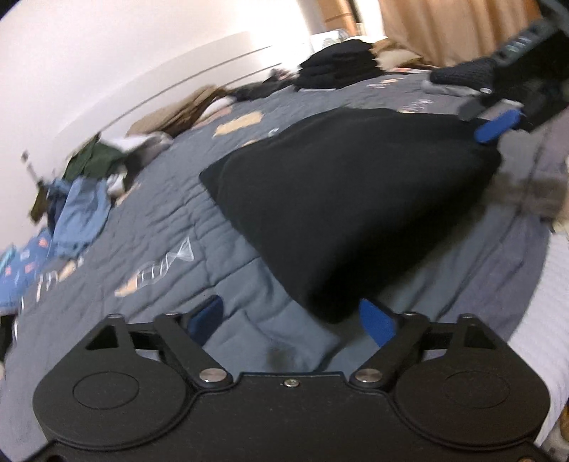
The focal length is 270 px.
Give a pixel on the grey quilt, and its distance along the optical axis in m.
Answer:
(170, 227), 0.404 m

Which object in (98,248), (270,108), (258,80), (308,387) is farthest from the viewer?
(258,80)

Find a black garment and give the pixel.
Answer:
[349,198]

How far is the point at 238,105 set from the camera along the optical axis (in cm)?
140.7

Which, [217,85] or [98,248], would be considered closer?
[98,248]

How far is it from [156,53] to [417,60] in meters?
1.693

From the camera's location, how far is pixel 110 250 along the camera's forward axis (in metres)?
0.410

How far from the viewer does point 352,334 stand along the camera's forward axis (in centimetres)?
18.1

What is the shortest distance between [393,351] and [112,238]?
0.550 metres

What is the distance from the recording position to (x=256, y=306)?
232mm

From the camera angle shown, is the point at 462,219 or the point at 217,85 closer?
the point at 462,219

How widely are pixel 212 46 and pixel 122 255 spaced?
1727 mm

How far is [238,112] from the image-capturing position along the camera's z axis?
124.0 cm

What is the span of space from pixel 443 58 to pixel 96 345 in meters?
1.860

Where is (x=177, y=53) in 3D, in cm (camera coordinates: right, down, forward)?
(-76.7, -122.5, 135.8)

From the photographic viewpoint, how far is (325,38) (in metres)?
1.666

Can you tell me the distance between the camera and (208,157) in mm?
679

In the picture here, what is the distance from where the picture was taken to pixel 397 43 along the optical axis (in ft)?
4.117

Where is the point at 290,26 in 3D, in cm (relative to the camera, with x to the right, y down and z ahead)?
(-1.5, -163.7, 161.7)
